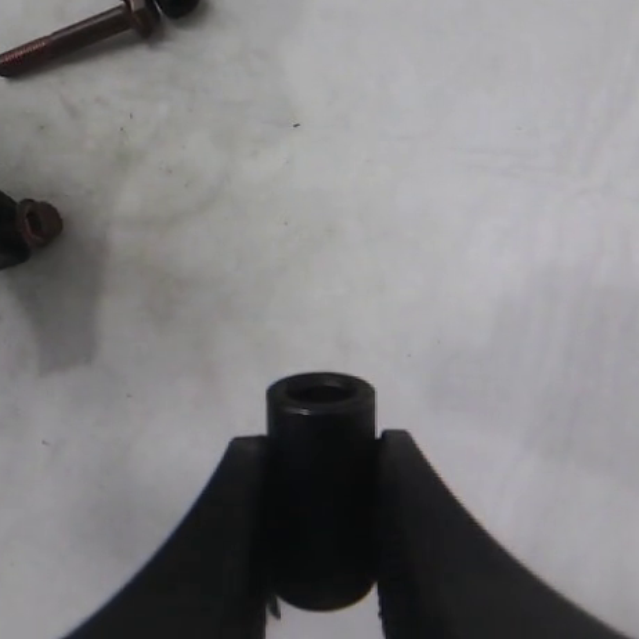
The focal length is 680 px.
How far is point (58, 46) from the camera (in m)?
0.268
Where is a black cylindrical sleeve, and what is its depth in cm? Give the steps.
Position in the image: (321, 501)
Opposite edges: (317, 610), (324, 373)
Span in the image = √((324 − 317)² + (610 − 373)²) = 237 px
Real span ≈ 3.7 cm
Distance = focal length × real span / span in the image = 680 × 3.7 / 237 = 10.6 cm
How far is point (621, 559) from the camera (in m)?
0.215
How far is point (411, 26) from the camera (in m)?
0.247
